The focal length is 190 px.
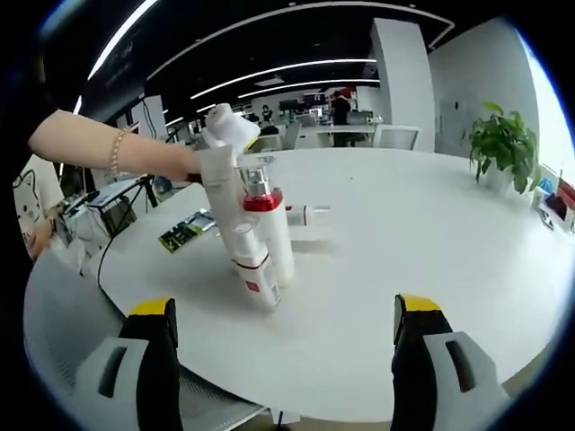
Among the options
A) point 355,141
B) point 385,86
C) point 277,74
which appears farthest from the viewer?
point 277,74

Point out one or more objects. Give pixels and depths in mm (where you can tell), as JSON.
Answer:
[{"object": "labelled bottle", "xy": [255, 277], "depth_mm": 180}, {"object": "small white bottle", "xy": [304, 214], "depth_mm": 299}, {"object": "potted plant", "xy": [499, 144]}]

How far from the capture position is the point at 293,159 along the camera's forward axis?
934 mm

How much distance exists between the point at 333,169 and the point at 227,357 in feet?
2.224

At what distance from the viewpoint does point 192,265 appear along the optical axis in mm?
312

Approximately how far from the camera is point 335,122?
3.613 metres

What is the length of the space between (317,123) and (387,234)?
3.518 m

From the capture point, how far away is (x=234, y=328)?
19.7 cm

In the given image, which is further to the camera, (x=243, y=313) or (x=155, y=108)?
(x=155, y=108)

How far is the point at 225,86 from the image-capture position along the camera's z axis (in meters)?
4.427

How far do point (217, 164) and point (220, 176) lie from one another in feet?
0.045

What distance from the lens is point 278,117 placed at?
16.774ft

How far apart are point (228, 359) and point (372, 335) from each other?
0.159 meters

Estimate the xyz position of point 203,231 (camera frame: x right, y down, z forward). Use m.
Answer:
(-0.188, 0.035, 0.413)

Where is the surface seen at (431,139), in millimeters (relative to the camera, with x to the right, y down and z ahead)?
(2190, -1143, 2027)

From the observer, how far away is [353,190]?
497 mm

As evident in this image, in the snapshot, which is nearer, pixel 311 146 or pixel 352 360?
pixel 352 360

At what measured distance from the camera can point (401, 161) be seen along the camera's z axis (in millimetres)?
724
